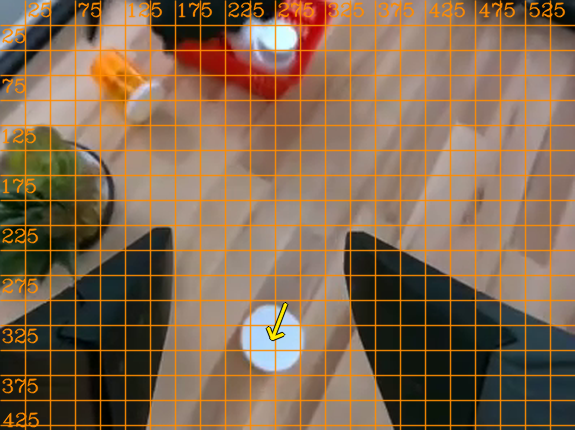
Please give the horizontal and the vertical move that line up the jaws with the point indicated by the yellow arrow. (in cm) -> Right: 2.5 centimeters and down: 16.9 centimeters.
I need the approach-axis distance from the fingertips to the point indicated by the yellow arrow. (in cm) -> ~17.8 centimeters.
